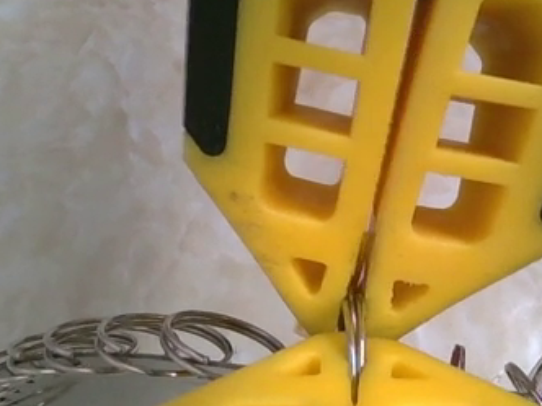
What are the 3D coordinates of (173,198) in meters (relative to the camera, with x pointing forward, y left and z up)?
(0.354, 0.051, 0.003)

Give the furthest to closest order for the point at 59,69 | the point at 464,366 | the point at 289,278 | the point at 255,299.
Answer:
1. the point at 59,69
2. the point at 255,299
3. the point at 464,366
4. the point at 289,278

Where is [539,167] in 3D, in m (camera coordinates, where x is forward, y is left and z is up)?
(0.076, -0.033, 0.004)

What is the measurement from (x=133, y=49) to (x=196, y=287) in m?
0.175

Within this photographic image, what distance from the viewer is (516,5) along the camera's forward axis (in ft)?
0.227

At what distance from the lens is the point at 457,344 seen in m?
0.290

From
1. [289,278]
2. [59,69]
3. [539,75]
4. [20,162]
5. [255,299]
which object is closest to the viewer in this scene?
[539,75]

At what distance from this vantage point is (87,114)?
1.282 feet

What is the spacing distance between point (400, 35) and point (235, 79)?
0.068 feet

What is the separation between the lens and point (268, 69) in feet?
0.253

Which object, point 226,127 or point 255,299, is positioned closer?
point 226,127

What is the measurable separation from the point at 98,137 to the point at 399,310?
0.316 meters

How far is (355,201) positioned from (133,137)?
12.18 inches

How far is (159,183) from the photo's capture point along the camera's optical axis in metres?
0.360

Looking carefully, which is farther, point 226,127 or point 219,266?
point 219,266

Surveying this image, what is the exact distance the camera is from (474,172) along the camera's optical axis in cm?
7.8

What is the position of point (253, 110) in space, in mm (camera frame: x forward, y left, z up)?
(80, 2, 12)

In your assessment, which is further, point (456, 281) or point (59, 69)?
point (59, 69)

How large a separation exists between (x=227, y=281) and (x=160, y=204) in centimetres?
6.0

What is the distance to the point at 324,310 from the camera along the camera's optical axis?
0.310 feet

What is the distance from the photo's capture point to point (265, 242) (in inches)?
3.54

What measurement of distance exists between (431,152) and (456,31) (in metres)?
0.016

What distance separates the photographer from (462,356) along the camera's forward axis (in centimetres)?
28.8
